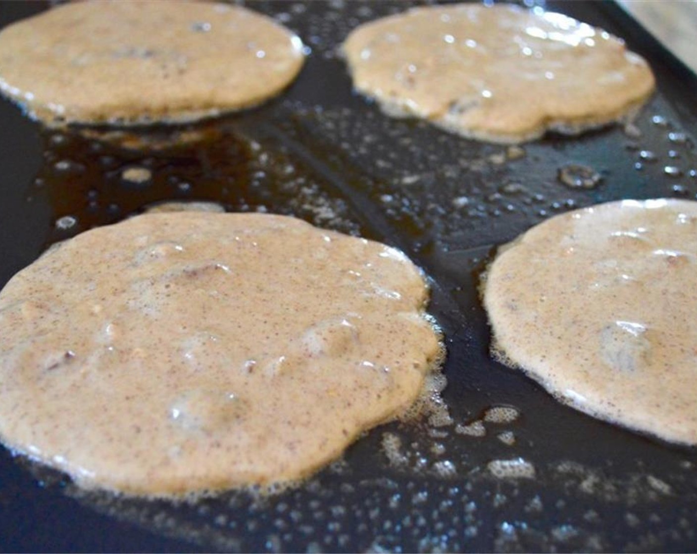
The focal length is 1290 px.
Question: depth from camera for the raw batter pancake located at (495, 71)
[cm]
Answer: The raw batter pancake located at (495, 71) sits about 45.6 cm away.

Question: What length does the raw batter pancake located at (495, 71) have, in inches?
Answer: Maybe 4.3 in.

